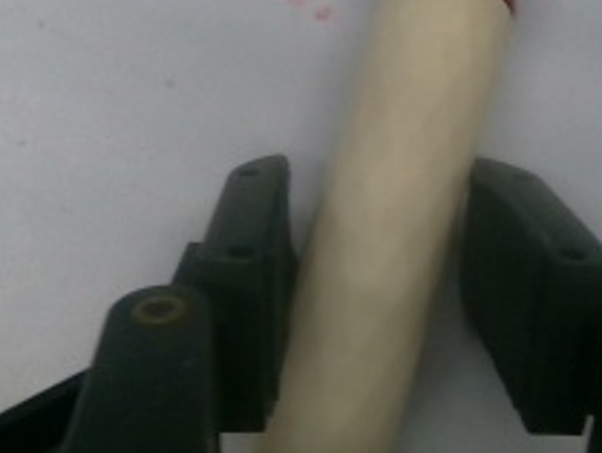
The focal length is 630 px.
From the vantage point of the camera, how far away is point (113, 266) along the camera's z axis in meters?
0.11

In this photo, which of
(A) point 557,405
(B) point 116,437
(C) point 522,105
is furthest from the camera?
(C) point 522,105

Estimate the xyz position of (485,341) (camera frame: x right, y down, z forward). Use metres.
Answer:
(0.025, 0.016, 0.086)

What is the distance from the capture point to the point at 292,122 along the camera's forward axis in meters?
0.12

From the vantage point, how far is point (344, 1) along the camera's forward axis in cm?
12.0

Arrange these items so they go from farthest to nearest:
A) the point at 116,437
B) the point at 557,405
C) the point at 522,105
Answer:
the point at 522,105 > the point at 557,405 > the point at 116,437

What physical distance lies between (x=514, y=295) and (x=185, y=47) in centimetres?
7.7

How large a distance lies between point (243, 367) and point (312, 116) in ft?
0.18

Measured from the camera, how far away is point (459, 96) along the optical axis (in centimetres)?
8.7

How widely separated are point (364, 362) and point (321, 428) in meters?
0.01

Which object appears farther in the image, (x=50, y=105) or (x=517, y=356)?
(x=50, y=105)

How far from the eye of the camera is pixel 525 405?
0.08 m

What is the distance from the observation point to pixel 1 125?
0.387 feet

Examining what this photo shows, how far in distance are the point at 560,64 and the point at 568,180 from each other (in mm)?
23

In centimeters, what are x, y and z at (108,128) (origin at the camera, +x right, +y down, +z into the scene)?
(-3.6, -1.8, 11.7)

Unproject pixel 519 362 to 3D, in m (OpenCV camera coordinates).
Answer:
(0.027, 0.017, 0.077)

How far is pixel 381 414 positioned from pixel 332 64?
6.5 centimetres

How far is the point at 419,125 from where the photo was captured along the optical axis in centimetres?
8.5

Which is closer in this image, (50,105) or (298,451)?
(298,451)

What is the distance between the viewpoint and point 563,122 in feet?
0.37

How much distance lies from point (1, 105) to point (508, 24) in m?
0.09

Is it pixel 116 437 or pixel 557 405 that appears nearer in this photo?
pixel 116 437

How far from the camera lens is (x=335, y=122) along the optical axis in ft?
0.38
